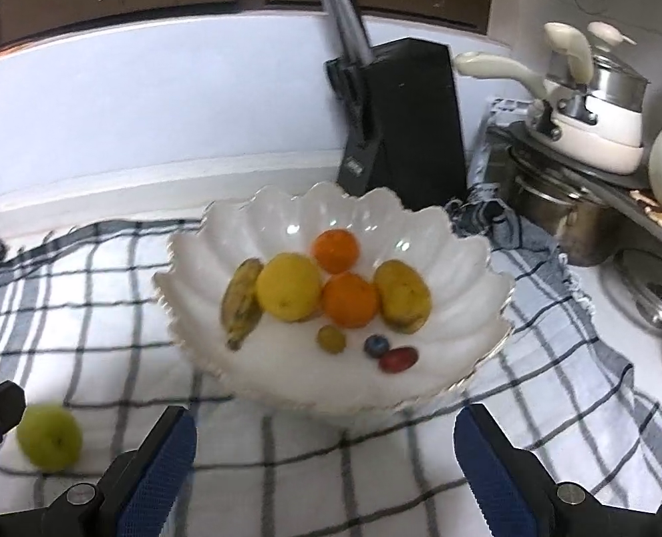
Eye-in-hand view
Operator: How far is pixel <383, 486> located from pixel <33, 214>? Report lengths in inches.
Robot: It's about 21.0 in.
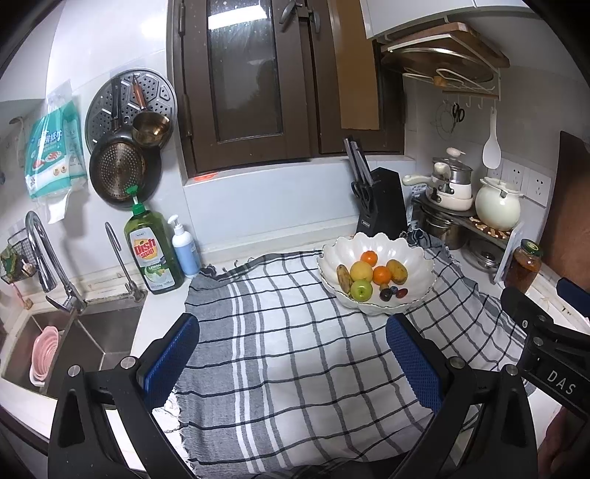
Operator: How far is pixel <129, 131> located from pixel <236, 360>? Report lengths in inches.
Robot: It's about 22.6 in.
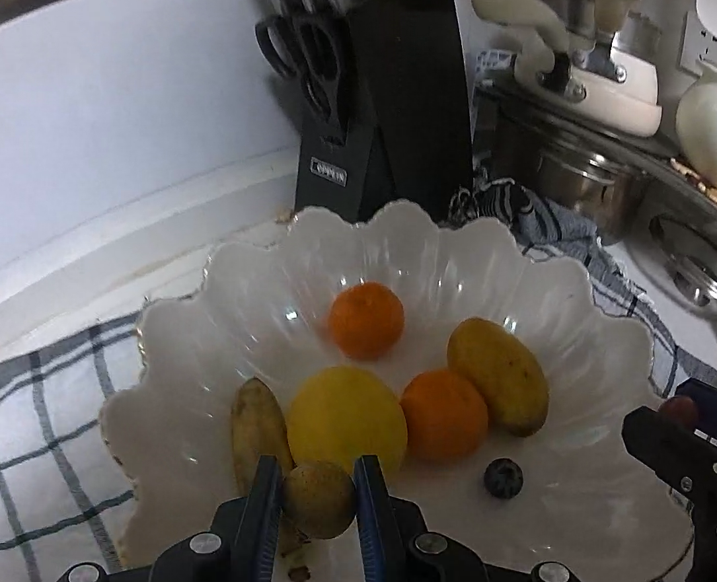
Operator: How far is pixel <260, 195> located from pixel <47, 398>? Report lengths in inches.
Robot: It's about 10.0 in.
